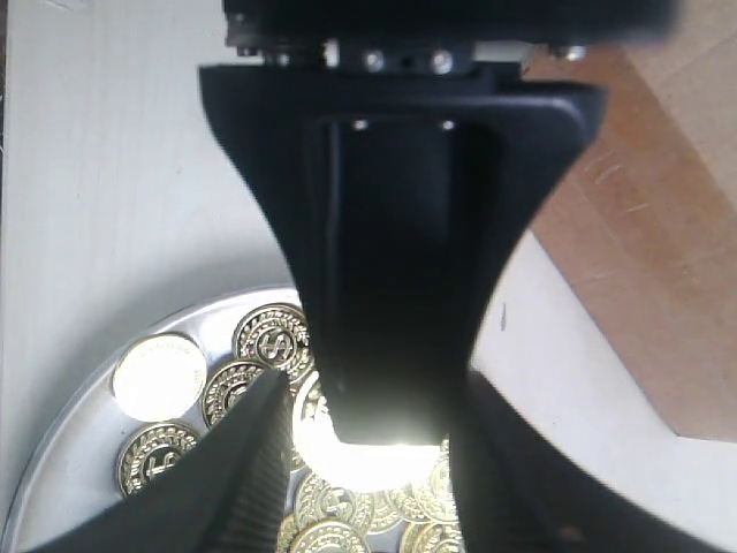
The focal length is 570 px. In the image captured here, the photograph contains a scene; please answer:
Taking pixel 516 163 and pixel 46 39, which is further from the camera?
pixel 46 39

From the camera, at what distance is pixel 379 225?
75 mm

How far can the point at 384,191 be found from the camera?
72mm

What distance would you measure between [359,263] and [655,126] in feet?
0.536

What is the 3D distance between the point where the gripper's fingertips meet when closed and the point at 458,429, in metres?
0.021

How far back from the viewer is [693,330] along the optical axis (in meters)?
0.231

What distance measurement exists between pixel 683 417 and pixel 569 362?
0.055m

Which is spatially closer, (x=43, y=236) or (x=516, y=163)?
(x=516, y=163)

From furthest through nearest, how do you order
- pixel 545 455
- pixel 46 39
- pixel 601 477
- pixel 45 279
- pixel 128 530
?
pixel 601 477 → pixel 46 39 → pixel 45 279 → pixel 545 455 → pixel 128 530

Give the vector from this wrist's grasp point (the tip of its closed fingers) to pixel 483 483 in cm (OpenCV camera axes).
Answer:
(1.7, 0.3, -2.8)

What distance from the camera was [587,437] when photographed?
27.1 centimetres

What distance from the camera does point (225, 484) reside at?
75mm

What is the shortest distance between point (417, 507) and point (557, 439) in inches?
3.01

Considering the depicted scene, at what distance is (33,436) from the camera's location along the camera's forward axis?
0.698ft

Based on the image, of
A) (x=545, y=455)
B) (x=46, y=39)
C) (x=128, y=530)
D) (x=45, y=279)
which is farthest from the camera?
(x=46, y=39)

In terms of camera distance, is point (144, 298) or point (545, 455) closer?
point (545, 455)

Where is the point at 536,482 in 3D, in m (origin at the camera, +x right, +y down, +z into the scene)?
(0.023, 0.031, 0.077)

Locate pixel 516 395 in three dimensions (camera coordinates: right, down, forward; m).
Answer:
(0.070, 0.066, 0.266)

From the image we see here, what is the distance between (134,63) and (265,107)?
21.8 centimetres

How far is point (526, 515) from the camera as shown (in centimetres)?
7.0

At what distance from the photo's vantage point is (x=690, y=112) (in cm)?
19.5

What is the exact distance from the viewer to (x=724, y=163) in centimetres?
19.3

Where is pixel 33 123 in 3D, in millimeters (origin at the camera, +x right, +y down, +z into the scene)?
(-138, -54, 238)

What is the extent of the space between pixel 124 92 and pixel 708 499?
335 mm

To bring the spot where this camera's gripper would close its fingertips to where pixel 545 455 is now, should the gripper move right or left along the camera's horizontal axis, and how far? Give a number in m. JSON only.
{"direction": "right", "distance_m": 0.025}

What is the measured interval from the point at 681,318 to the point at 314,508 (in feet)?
0.549

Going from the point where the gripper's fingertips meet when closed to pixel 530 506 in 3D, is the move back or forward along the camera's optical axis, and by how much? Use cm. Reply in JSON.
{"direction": "back", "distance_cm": 4.9}
